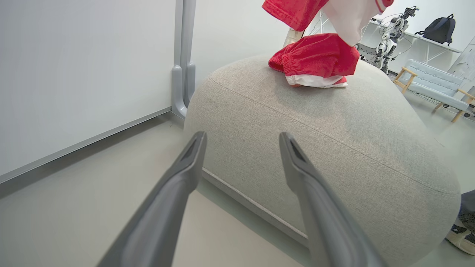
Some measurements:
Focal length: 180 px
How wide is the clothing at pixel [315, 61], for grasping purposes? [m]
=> Probably around 0.098 meters.
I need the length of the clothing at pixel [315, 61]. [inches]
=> Probably 6.8 inches.
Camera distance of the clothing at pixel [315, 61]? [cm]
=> Somewhere near 33.3 centimeters.
